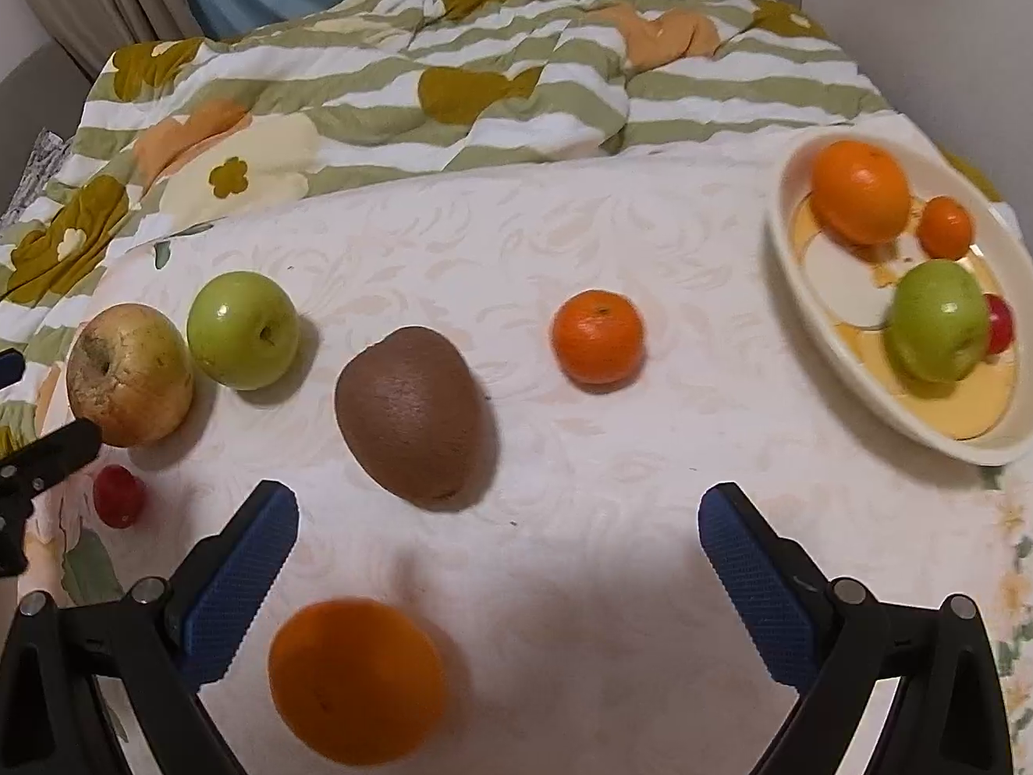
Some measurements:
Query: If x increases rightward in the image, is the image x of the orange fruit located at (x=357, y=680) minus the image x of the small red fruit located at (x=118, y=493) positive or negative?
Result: positive
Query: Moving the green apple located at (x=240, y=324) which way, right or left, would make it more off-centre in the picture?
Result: left
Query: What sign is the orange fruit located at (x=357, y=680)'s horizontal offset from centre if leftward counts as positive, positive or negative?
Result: positive
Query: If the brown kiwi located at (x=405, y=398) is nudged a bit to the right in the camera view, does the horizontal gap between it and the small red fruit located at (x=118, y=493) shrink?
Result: no
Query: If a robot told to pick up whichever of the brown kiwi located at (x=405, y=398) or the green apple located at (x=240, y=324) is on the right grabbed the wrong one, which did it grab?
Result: the green apple
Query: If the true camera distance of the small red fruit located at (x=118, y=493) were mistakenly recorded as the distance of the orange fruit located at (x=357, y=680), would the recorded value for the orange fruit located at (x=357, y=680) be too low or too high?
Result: too high
